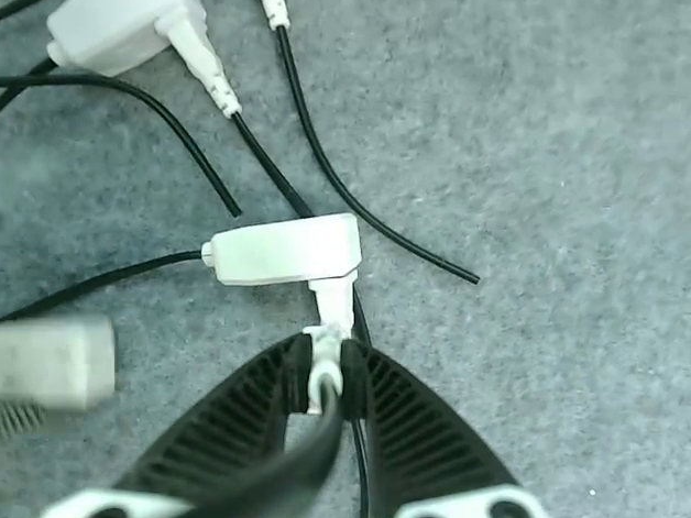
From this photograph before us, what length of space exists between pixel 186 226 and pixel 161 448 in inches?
5.01

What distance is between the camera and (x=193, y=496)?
0.08m

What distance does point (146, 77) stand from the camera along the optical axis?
0.654 ft

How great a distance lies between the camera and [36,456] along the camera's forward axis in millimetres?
213

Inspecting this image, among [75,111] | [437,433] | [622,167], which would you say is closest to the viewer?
[437,433]

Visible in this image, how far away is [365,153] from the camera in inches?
7.56

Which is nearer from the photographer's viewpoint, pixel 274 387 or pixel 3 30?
pixel 274 387

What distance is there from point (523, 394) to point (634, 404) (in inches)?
1.64

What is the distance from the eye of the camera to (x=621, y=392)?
0.613ft

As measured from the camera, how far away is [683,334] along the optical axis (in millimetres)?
183

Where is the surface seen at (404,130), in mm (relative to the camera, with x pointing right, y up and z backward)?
(23, 49, -190)

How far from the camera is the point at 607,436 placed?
0.19 m

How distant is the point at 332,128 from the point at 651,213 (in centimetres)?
12.4

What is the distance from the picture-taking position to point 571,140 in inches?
7.24

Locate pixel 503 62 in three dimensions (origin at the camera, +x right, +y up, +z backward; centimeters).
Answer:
(5.9, 7.4, -18.5)

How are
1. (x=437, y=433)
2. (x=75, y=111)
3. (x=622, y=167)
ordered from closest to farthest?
(x=437, y=433) → (x=622, y=167) → (x=75, y=111)

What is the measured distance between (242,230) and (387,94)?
0.08m

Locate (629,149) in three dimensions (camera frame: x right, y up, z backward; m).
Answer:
(0.106, 0.041, -0.182)

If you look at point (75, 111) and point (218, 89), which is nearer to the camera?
point (218, 89)

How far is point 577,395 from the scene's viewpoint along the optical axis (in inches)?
7.43

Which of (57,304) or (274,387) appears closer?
(274,387)

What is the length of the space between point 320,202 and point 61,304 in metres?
0.12

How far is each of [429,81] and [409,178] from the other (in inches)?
1.46
